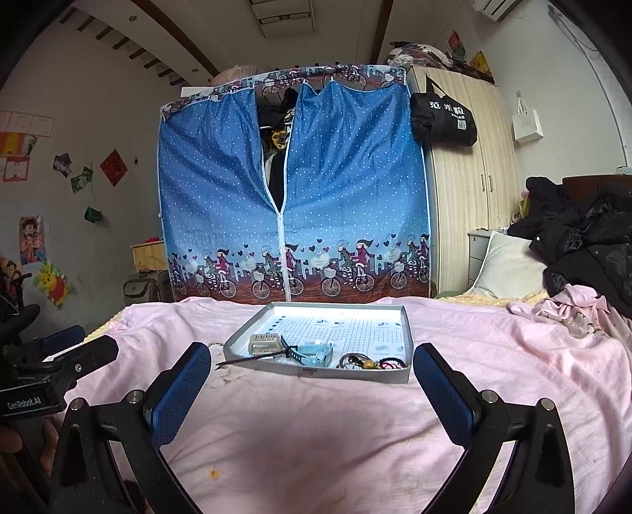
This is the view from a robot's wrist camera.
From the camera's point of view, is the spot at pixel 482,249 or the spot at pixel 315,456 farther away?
spot at pixel 482,249
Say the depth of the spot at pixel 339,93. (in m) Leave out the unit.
1.034
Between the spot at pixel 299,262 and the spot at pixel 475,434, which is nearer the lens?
spot at pixel 475,434
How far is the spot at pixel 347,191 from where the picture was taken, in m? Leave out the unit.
1.123
